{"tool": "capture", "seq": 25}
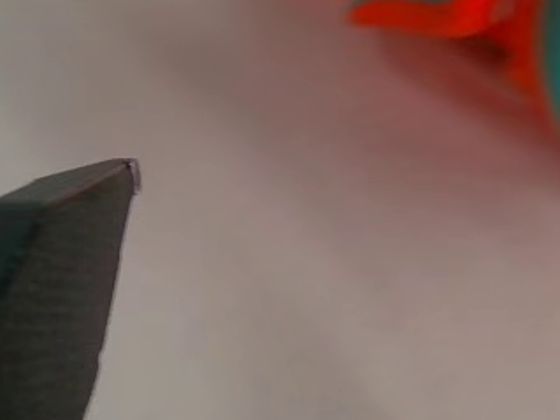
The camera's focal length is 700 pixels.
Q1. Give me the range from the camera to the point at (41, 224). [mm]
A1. about 73 millimeters

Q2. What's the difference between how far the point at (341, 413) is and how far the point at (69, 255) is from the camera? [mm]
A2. about 67 millimeters

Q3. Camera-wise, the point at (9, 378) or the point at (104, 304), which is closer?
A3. the point at (9, 378)

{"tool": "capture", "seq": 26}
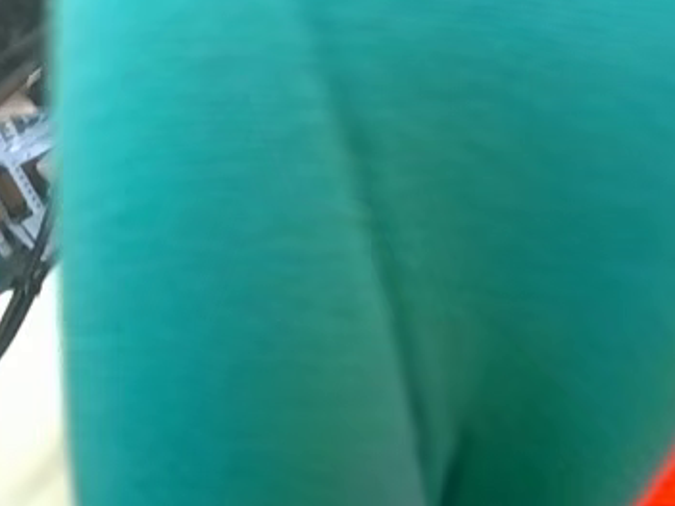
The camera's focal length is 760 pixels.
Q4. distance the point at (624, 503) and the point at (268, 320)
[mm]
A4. about 37 millimeters

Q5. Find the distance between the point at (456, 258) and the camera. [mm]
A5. about 63 millimeters

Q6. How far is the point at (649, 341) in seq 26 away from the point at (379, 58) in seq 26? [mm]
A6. about 32 millimeters

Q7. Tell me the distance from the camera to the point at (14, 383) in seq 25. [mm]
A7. about 68 millimeters

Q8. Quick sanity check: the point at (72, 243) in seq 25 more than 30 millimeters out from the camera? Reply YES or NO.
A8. YES

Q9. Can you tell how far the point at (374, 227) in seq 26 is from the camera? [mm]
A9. about 61 millimeters

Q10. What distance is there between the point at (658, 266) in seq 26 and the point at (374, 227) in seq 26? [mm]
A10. about 24 millimeters

